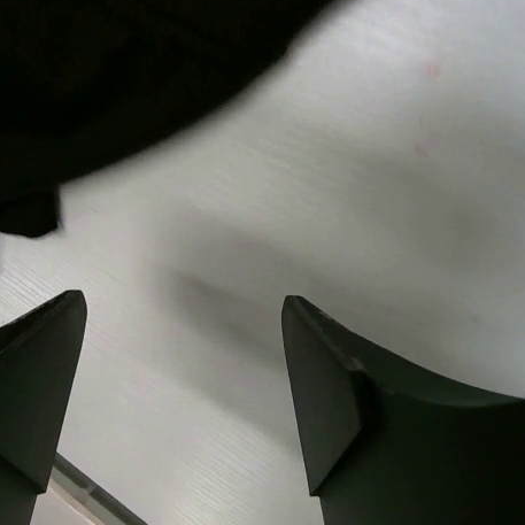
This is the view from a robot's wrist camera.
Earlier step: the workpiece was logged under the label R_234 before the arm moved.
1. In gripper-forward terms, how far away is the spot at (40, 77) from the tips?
8.2 centimeters
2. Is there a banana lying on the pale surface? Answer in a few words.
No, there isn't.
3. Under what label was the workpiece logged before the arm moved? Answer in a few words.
R_234
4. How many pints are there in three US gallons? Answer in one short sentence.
There are 24 pints in three US gallons.
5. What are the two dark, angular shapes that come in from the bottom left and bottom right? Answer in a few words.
The gripper's fingers
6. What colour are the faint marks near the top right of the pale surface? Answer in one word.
Pink
